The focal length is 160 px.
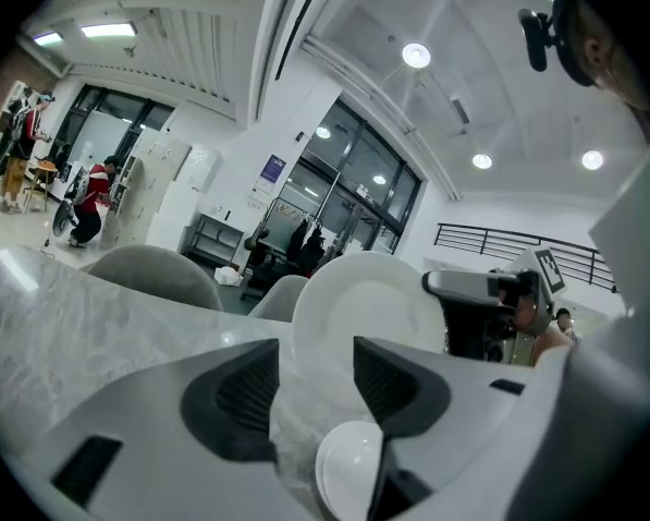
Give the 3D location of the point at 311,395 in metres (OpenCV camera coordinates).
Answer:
(-0.018, 0.204, 0.207)

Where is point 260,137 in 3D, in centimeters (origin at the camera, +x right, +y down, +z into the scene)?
(-109.0, -212.9, 233.3)

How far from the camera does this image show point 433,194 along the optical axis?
465.9 cm

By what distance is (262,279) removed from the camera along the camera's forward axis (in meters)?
1.933

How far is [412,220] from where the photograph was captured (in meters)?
4.491

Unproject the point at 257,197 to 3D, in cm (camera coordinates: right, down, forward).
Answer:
(-113.9, -106.8, 256.0)

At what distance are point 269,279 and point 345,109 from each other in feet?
14.180

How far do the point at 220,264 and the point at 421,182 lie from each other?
593.7 centimetres

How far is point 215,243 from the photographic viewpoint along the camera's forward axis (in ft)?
7.607

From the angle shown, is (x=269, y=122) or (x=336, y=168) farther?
(x=336, y=168)

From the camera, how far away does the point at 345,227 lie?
3792 mm

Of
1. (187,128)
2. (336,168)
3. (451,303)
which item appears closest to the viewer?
(451,303)

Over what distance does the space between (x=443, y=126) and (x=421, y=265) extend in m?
3.983

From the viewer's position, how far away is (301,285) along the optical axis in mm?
787

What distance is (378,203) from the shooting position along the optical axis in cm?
417.9

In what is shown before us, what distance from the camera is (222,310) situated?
12.21 inches

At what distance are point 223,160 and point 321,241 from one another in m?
2.108

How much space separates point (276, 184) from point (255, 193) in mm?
399

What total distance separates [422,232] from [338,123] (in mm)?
3884

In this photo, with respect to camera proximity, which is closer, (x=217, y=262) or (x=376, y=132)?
(x=217, y=262)

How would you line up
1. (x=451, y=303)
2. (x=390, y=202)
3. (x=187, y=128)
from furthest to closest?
1. (x=390, y=202)
2. (x=187, y=128)
3. (x=451, y=303)

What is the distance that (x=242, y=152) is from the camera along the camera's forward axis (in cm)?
226.0
